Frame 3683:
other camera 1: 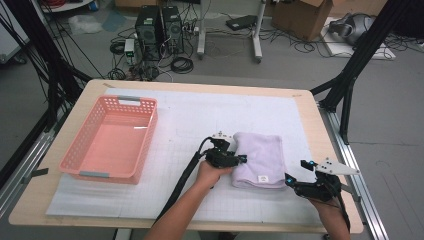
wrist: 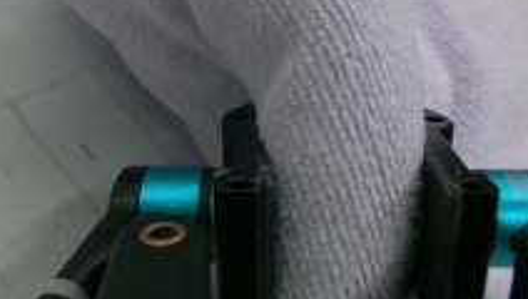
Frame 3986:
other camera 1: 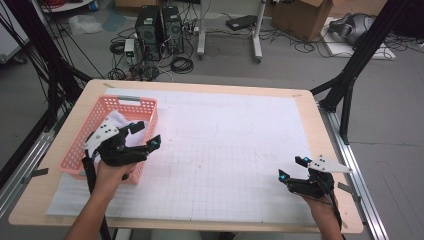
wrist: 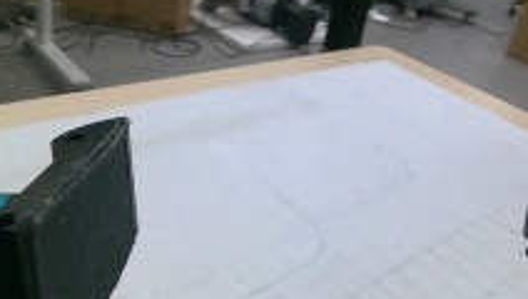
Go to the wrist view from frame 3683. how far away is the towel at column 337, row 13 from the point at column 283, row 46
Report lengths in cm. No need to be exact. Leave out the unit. 1
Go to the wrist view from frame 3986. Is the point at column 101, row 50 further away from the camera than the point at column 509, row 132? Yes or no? yes
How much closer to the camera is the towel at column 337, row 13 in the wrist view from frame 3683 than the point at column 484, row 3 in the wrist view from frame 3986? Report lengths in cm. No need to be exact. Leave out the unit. 386
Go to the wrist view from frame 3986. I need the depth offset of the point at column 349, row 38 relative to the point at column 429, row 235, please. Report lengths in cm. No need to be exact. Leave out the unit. 116
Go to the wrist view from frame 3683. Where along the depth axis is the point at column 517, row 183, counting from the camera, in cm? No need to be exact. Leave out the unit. 8
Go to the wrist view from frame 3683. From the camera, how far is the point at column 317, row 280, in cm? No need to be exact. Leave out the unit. 8
